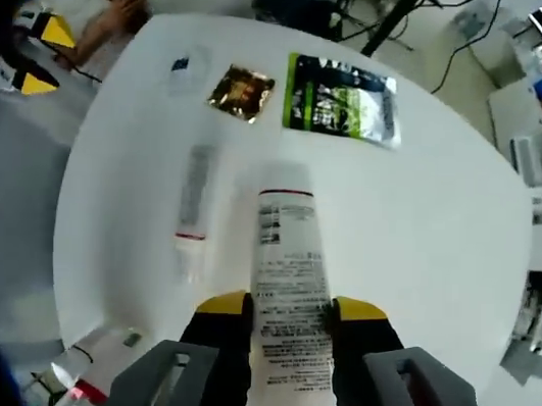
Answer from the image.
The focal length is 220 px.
* **sensor-to-green packet seen at (x=341, y=97) distance:** 235 mm
* **camera distance the gold sachet seen at (x=240, y=92) minus the white tube seen at (x=288, y=289):** 115 mm
* **camera range to the white table seen at (x=445, y=248):** 242 mm
* **depth separation the slim silver bottle seen at (x=195, y=197) to the spot at pixel (x=387, y=289):** 41 mm
* **the spot at pixel (x=331, y=250) camera distance:** 220 mm
* **camera-to-spot at pixel (x=319, y=167) distance:** 226 mm
* **the gold sachet seen at (x=240, y=92) to the white tube seen at (x=288, y=289) straight line:** 211 mm
